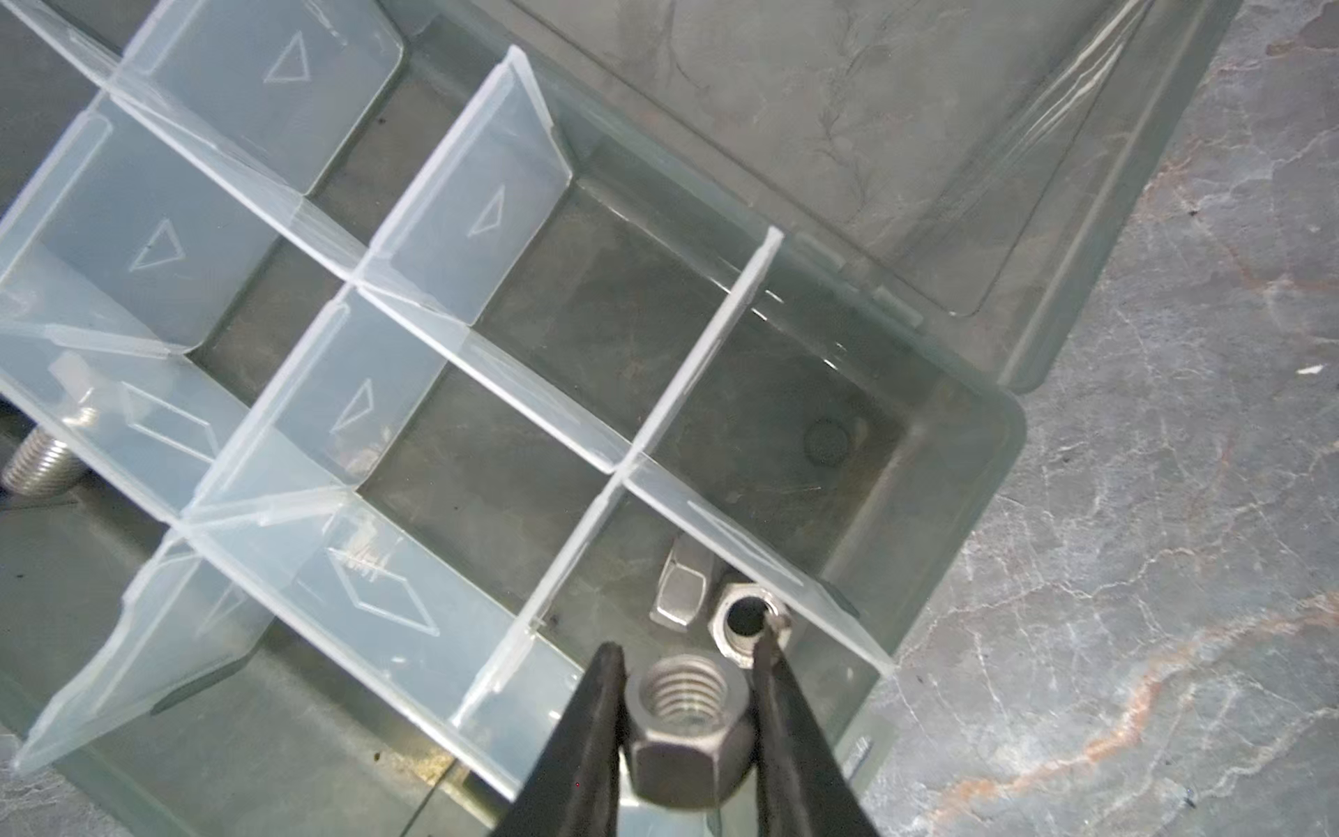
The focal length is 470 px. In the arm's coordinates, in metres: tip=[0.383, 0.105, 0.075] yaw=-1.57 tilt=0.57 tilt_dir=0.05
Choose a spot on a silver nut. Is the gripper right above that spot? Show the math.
Silver nut: at (690, 570)
Where the gripper would land: (681, 676)
Error right in the picture ≈ 0.002 m
Error up in the picture ≈ 0.007 m
Picture right, in the arm's axes = (cos(yaw), sin(yaw)) = (cos(-1.57), sin(-1.57)) = (0.001, -1.000)
Picture up, in the arm's axes = (-sin(yaw), cos(yaw)) = (1.000, 0.001)
Move = error right × picture right + error up × picture up = 0.002 × (0.001, -1.000) + 0.007 × (1.000, 0.001) = (0.007, -0.002) m
Target = tip + move = (0.383, 0.105) + (0.007, -0.002) = (0.390, 0.103) m
Length of the move = √(0.007² + (-0.002)²) = 0.007 m
Lined up (within 0.02 m)? 0.007 < 0.02, so yes
